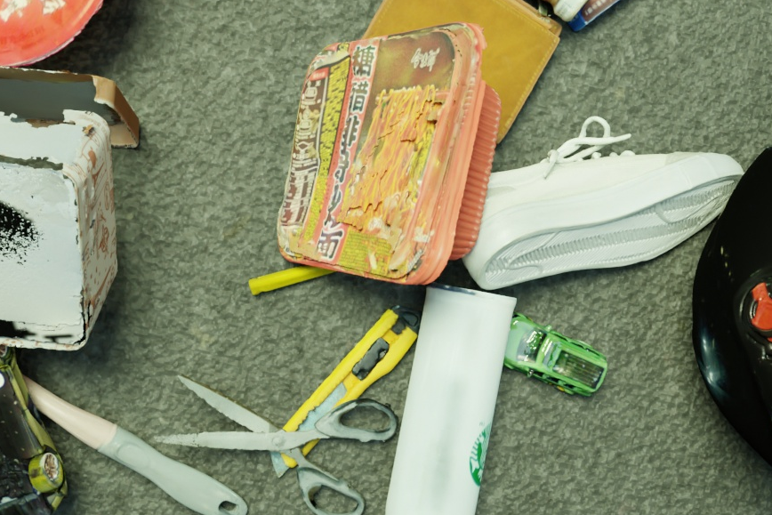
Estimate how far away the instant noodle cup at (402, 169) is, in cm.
55.2
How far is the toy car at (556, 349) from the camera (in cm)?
62.3
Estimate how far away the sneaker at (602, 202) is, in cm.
60.9
